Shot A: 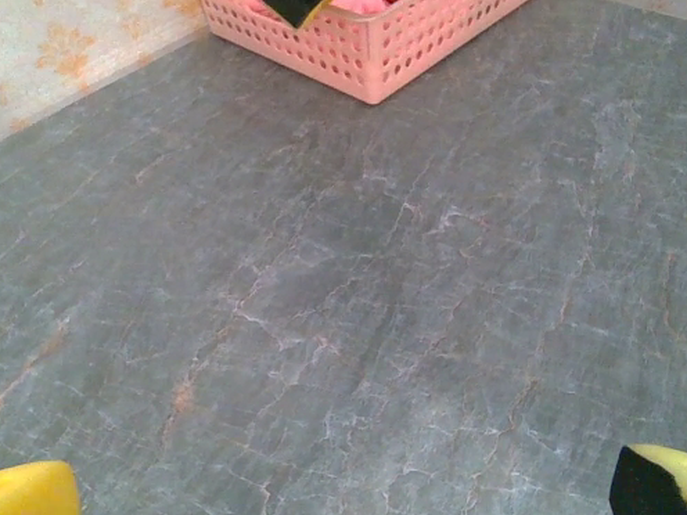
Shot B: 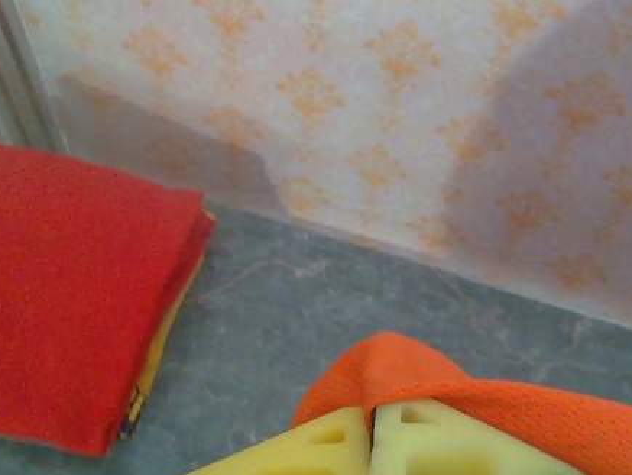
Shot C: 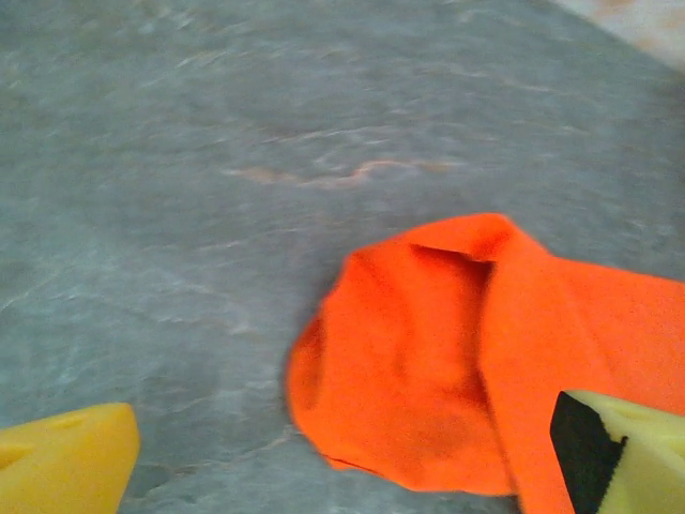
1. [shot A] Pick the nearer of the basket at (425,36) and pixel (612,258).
Pixel (612,258)
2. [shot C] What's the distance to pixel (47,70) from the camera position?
Around 0.255 m
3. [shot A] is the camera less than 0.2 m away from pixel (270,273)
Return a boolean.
False
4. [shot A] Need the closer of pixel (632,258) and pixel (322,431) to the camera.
Pixel (322,431)
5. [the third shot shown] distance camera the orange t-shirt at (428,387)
Around 0.261 m
